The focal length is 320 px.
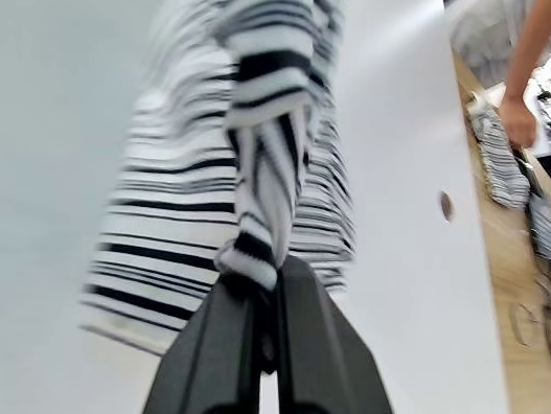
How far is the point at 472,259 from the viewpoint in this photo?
17.67 inches

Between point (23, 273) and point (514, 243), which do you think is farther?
point (514, 243)

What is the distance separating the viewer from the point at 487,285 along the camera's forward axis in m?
0.461

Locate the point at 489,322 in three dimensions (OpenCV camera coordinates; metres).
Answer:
(0.299, 0.161, 0.430)

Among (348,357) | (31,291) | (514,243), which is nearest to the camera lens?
(348,357)

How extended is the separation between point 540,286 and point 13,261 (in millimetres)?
815

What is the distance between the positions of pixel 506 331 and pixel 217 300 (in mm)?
580

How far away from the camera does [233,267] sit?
74mm

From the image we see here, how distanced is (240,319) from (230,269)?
0.013 m

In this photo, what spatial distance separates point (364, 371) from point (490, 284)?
547 mm

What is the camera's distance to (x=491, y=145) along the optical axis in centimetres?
61.4

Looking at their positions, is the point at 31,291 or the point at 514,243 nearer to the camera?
the point at 31,291

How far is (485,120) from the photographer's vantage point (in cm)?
61.3

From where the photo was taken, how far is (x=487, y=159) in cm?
60.3

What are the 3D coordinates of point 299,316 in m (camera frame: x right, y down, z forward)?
(0.005, 0.023, 0.065)

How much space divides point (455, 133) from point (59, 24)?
0.553 metres

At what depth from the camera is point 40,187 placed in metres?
0.158

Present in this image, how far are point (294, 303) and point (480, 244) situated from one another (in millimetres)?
521

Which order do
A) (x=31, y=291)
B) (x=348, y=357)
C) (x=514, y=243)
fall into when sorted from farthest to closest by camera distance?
(x=514, y=243)
(x=31, y=291)
(x=348, y=357)

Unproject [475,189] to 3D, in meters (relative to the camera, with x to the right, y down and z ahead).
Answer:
(0.335, -0.028, 0.531)

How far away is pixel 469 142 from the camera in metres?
0.588

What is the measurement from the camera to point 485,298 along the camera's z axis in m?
0.443
